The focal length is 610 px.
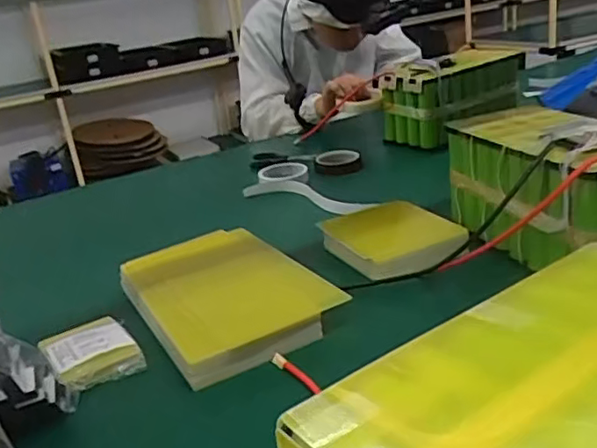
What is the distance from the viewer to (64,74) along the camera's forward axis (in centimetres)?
251.9

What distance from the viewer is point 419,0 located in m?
2.578

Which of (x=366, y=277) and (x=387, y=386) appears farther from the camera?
(x=366, y=277)

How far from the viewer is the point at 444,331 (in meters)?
0.350

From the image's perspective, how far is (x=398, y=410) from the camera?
0.293 metres

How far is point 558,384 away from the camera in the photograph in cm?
29.7

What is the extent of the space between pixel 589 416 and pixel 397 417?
0.282ft

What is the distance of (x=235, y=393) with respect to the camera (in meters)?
0.551

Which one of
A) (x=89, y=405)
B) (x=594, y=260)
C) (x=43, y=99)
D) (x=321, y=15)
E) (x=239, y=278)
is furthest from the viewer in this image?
(x=43, y=99)

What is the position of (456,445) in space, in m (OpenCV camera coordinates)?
(0.069, 0.098, 0.268)

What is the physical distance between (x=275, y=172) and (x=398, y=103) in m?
0.264

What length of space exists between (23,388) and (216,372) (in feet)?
0.537

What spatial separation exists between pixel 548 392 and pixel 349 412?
96mm

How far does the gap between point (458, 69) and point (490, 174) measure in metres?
0.455

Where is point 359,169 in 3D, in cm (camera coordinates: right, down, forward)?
(10.9, -9.7, 108.8)

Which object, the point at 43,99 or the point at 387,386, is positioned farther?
the point at 43,99

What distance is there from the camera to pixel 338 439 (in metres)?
0.279

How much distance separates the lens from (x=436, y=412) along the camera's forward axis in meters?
0.288

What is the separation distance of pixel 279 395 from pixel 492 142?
0.374 m

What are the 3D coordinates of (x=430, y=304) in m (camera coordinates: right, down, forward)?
(0.146, 0.088, 0.669)

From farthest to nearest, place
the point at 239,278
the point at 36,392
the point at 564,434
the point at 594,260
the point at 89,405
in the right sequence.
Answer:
1. the point at 239,278
2. the point at 89,405
3. the point at 36,392
4. the point at 594,260
5. the point at 564,434

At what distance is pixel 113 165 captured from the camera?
8.822 ft

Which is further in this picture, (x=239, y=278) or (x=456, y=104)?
(x=456, y=104)
